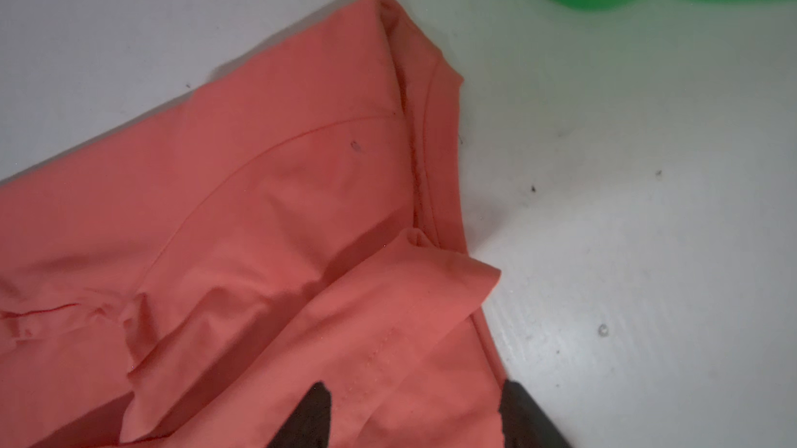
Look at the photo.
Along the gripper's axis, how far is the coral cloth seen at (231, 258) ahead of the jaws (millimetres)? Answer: ~81 millimeters
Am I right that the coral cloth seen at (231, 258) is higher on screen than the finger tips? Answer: yes
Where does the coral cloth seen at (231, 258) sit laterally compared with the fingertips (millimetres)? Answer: left by 93 millimeters
